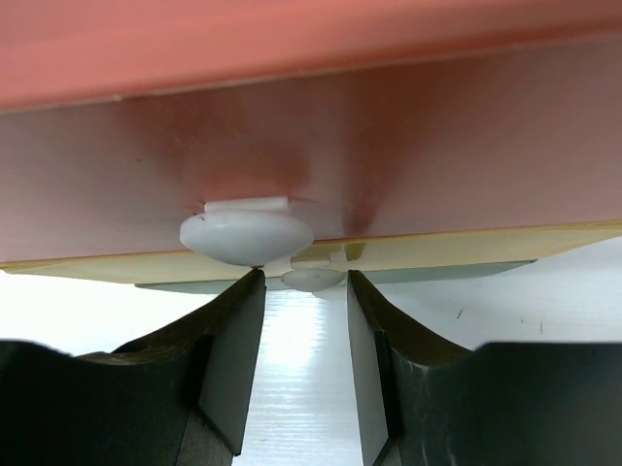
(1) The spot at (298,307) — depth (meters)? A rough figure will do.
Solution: 0.24
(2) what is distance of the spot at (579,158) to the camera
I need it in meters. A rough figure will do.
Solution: 0.06
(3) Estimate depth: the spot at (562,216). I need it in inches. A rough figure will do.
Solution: 3
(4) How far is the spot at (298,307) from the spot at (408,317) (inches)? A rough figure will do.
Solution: 6
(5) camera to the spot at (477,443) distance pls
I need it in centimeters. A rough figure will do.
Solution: 4
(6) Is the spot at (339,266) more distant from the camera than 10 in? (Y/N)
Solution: N.
